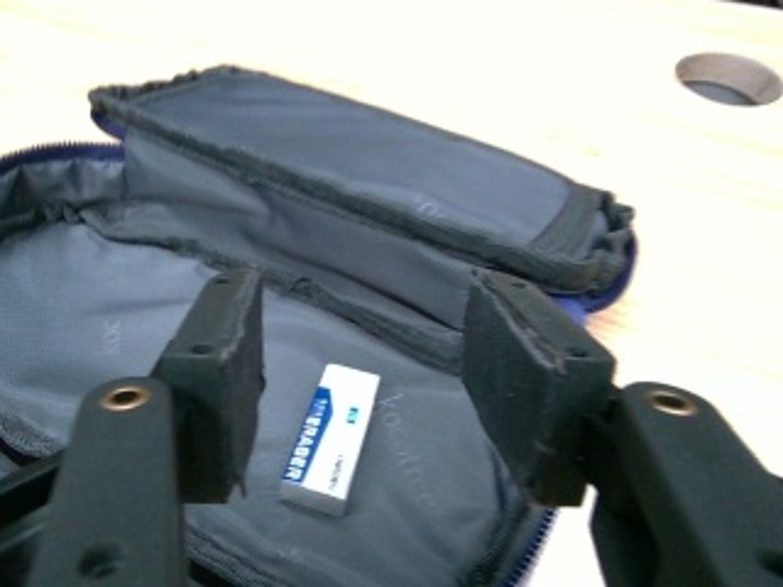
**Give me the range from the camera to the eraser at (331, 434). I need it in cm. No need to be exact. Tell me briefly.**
In this image, the depth of the eraser at (331, 434) is roughly 16cm.

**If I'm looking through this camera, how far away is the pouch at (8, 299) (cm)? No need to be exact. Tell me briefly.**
The camera is separated from the pouch at (8, 299) by 19cm.

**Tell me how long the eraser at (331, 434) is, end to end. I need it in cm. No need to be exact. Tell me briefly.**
The estimated length of the eraser at (331, 434) is 4cm.

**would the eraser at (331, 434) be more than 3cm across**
no

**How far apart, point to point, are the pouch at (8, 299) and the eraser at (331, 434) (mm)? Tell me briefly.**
The eraser at (331, 434) lies at a distance from the pouch at (8, 299) of about 129mm.

